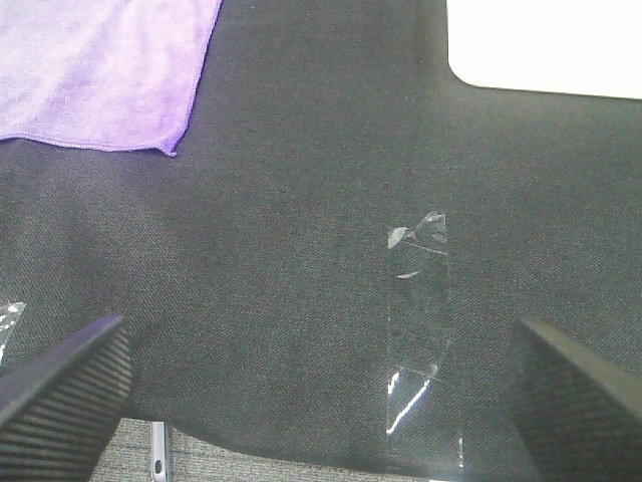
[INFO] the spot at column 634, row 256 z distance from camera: 0.372 meters.
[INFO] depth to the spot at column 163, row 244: 0.386 meters.
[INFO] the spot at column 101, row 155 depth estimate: 0.438 meters.
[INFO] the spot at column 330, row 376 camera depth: 0.329 meters.
